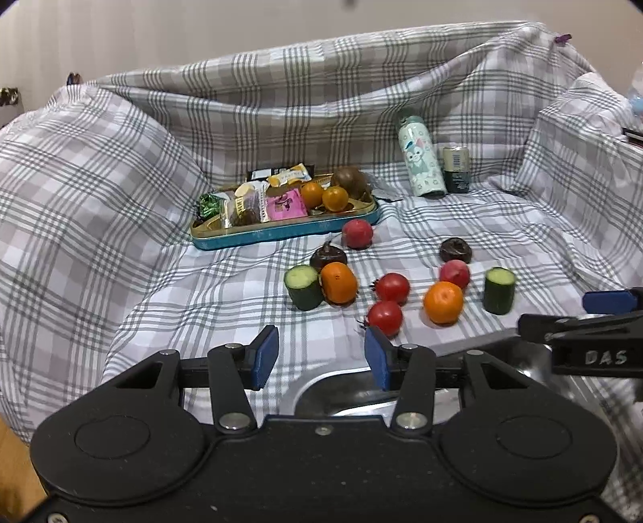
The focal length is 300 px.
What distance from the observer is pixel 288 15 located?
434mm

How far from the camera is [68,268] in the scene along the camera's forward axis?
26.7 cm

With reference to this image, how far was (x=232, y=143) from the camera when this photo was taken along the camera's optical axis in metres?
0.555

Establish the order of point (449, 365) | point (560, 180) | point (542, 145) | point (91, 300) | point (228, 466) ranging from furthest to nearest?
point (542, 145) > point (560, 180) > point (91, 300) > point (449, 365) > point (228, 466)

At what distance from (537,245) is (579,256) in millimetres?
72

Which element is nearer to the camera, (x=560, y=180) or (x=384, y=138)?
(x=560, y=180)

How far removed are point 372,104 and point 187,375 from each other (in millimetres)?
551

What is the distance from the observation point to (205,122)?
1.660 feet

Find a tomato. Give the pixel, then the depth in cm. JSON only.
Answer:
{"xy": [385, 318], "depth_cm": 25.8}

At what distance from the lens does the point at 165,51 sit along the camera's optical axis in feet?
1.448

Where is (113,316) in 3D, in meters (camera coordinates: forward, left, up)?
(0.320, 0.279, -0.072)

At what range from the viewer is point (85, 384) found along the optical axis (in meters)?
0.249

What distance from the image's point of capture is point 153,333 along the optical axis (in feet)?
0.919

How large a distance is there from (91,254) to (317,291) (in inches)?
11.72

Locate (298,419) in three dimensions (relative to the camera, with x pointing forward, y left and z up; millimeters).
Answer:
(61, 6, -36)

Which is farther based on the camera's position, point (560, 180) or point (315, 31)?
point (315, 31)

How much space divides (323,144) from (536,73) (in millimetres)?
522

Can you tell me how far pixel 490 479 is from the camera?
38 mm

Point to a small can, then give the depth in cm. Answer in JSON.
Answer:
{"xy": [456, 169], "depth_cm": 52.2}

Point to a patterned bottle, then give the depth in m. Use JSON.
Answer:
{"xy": [420, 161], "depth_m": 0.516}

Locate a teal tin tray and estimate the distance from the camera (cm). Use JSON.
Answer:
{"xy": [281, 233], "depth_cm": 43.4}
